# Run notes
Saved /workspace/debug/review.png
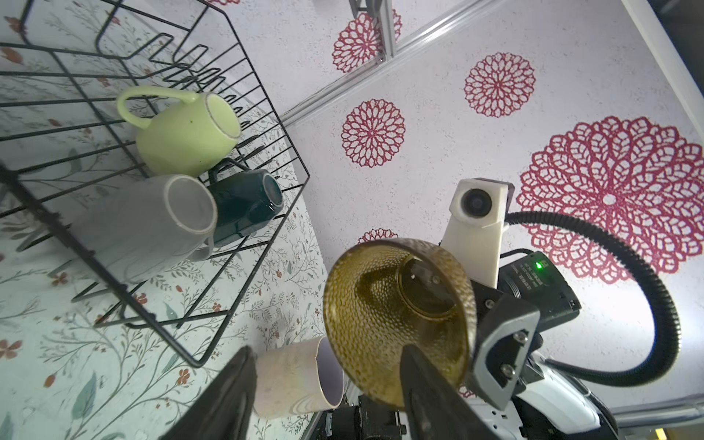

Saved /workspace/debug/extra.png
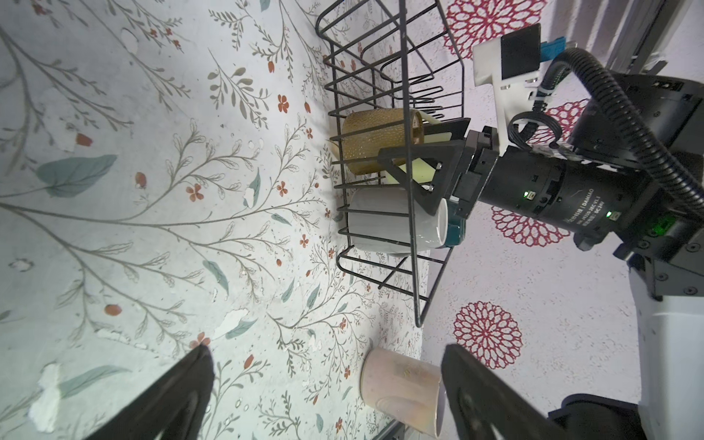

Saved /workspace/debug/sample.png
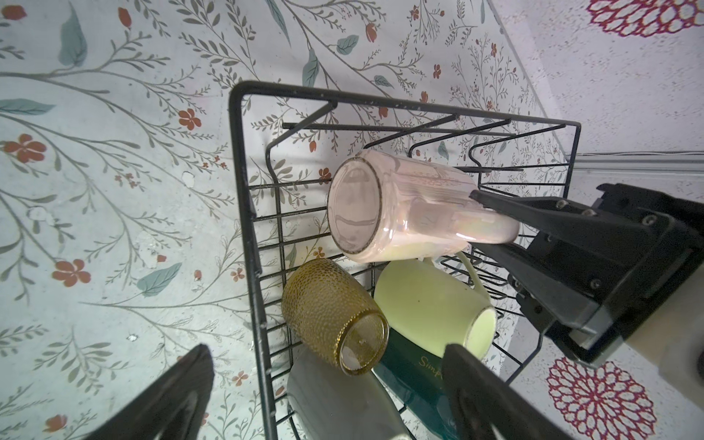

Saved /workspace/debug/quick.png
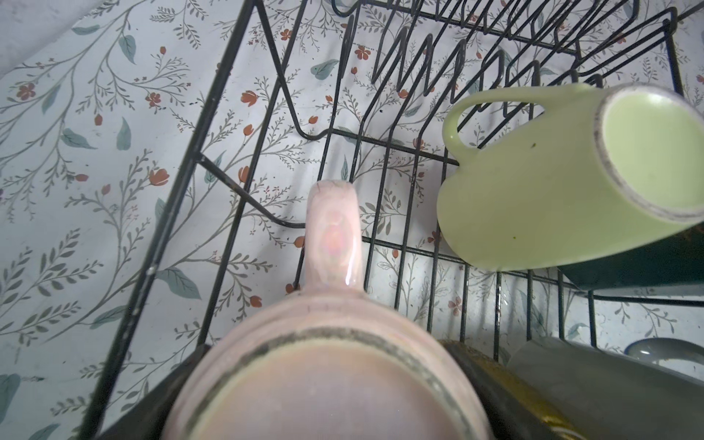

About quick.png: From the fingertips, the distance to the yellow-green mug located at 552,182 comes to 121 millimeters.
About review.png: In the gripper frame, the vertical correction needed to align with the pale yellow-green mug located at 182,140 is 35 millimeters up.
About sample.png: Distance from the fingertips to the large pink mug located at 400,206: 101 millimeters.
